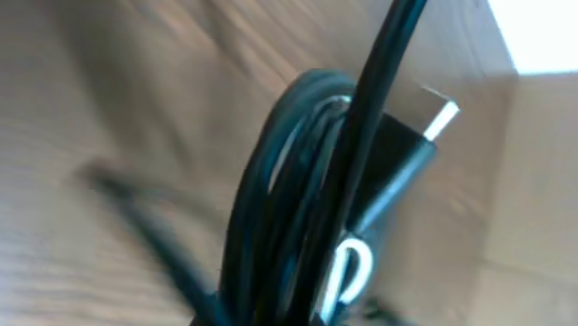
The spot at pixel (458,129) has a depth from the camera of 65.6 cm.
Of the two, the spot at pixel (510,158) and the spot at pixel (176,259), the farther is the spot at pixel (510,158).
Of the spot at pixel (337,169) and the spot at pixel (19,150), the one farther from the camera is the spot at pixel (19,150).
Of the spot at pixel (460,217) and the spot at pixel (184,158), the one sitting further away is the spot at pixel (460,217).
The actual distance between the spot at pixel (176,259) and the spot at pixel (184,158) is close to 6.6 cm.
